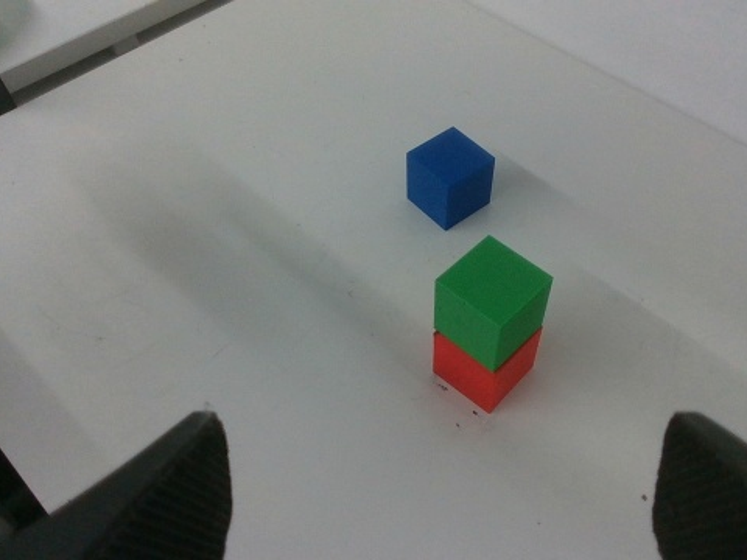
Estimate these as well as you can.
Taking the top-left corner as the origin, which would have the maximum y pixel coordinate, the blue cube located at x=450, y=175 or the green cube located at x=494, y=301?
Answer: The green cube
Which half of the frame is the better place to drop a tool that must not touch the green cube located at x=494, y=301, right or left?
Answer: Left
